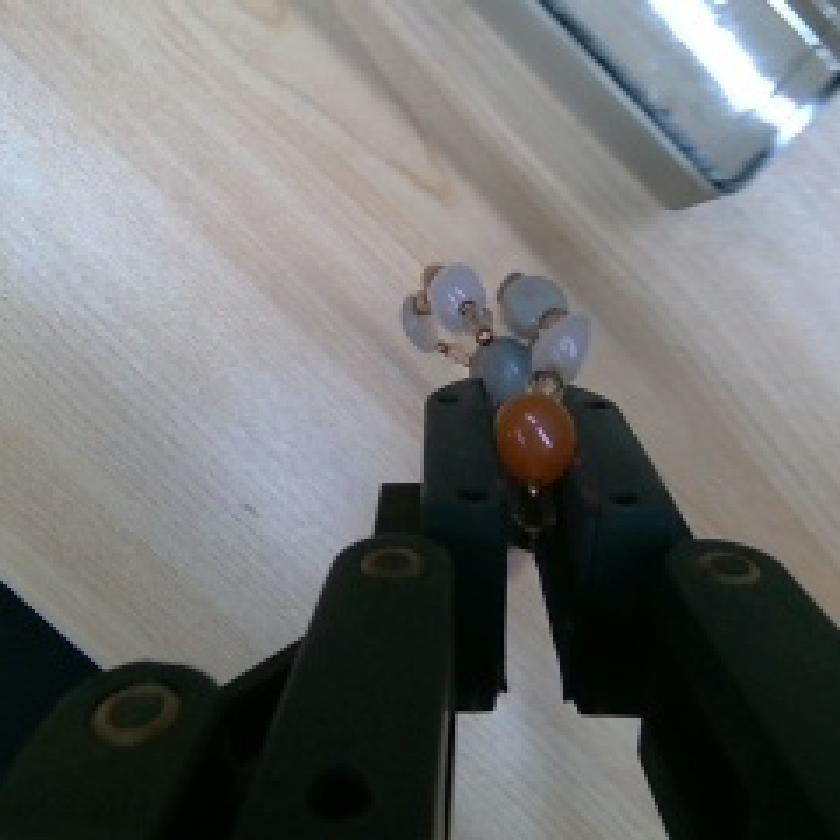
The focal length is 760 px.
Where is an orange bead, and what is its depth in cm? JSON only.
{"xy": [537, 439], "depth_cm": 9.1}
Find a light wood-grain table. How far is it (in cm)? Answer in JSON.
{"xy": [64, 264], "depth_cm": 16.2}
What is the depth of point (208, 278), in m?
0.162
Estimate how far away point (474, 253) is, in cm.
16.1
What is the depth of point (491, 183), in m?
0.159
